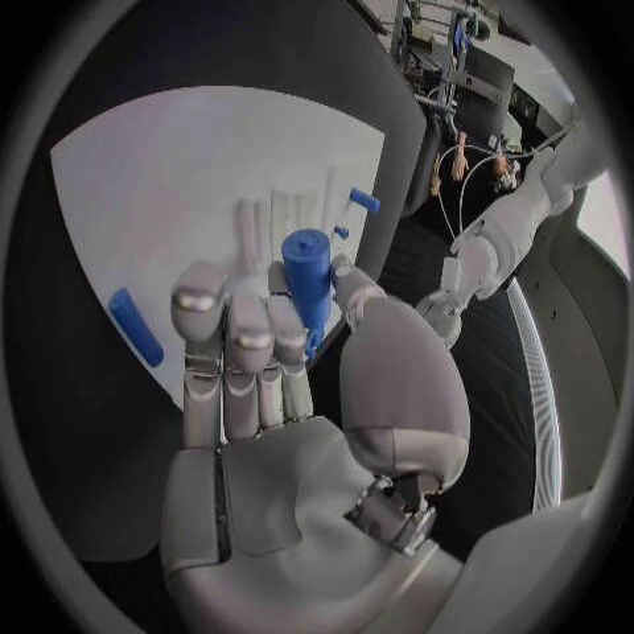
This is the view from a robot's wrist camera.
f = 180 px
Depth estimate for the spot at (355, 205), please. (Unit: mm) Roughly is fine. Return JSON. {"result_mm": 274}
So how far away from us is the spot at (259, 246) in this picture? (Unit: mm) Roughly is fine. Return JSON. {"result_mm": 162}
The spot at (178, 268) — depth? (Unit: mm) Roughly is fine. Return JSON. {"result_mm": 107}
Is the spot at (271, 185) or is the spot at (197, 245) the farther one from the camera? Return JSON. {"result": "spot at (271, 185)"}
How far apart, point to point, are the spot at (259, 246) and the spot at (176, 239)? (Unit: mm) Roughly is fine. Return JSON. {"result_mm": 79}
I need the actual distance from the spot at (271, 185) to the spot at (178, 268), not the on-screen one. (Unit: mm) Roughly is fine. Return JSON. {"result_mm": 95}
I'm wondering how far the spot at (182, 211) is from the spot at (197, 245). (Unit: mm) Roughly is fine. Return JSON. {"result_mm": 24}
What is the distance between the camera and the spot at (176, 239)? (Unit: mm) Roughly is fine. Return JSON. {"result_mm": 96}
